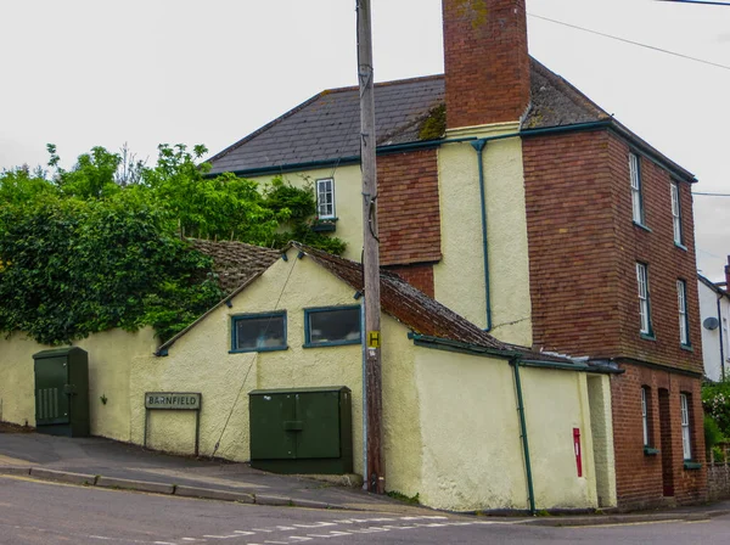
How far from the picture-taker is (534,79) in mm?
27359

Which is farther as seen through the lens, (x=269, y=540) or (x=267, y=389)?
(x=267, y=389)

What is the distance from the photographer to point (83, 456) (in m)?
19.3

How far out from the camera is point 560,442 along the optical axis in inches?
866

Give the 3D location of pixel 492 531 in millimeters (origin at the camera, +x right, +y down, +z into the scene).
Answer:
(1593, 3239, 14828)

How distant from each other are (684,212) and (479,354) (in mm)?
12594

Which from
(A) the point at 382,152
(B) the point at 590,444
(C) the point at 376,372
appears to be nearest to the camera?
(C) the point at 376,372

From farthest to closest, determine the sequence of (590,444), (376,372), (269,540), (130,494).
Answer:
(590,444) > (376,372) > (130,494) > (269,540)

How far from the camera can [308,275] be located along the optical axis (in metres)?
20.2

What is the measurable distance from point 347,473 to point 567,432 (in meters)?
5.24

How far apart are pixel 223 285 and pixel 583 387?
730 cm

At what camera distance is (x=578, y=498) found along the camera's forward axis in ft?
72.9

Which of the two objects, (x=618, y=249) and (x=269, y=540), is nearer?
(x=269, y=540)

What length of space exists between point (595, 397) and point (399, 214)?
615 centimetres

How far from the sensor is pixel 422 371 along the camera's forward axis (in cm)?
1880

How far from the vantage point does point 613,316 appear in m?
24.5

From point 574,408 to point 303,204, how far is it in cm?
1168

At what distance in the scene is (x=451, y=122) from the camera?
87.2 feet

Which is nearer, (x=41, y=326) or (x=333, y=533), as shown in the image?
(x=333, y=533)

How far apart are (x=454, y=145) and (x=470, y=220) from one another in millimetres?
1769

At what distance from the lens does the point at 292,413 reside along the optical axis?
1941cm

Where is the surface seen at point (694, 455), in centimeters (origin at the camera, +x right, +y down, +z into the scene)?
(815, 453, 2931)

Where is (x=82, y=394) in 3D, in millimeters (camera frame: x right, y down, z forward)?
(-5280, 2282, 22094)
